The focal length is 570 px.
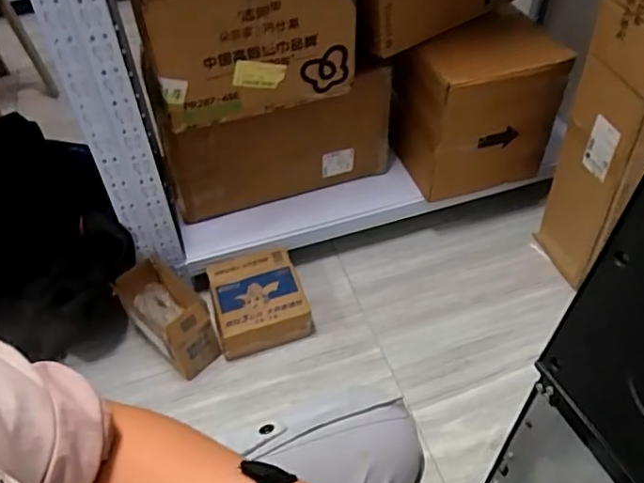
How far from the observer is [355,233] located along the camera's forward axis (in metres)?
1.499

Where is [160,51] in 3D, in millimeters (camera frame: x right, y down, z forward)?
(-299, -354, 1056)

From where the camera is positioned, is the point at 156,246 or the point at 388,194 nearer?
the point at 156,246

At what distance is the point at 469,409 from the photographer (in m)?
1.216

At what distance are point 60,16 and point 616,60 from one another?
0.996 meters

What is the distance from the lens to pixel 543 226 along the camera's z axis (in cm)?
153.5

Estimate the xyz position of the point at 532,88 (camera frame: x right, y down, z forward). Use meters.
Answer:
(0.465, -0.338, 1.232)

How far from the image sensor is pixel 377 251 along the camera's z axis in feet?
5.064

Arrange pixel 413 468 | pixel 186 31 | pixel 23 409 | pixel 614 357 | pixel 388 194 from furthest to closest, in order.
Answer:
1. pixel 388 194
2. pixel 186 31
3. pixel 413 468
4. pixel 614 357
5. pixel 23 409

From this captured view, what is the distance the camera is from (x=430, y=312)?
1.377m

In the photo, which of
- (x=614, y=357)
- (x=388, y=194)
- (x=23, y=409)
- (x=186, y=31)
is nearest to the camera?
(x=23, y=409)

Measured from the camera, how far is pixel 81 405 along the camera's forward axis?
1.173 feet

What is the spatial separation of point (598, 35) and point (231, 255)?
92.6cm

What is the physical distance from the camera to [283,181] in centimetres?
146.9

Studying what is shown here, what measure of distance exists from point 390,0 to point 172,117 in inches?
19.29

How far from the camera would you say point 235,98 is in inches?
44.31

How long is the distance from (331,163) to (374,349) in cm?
46.9

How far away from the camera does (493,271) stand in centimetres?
148.6

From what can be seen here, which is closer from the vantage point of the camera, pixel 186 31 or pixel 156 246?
pixel 186 31

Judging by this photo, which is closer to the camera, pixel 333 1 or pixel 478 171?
pixel 333 1

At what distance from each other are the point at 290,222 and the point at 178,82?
0.474 m

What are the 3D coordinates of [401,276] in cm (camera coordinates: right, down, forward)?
(21.3, 9.2, 151.4)

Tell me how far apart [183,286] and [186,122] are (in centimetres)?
38.6
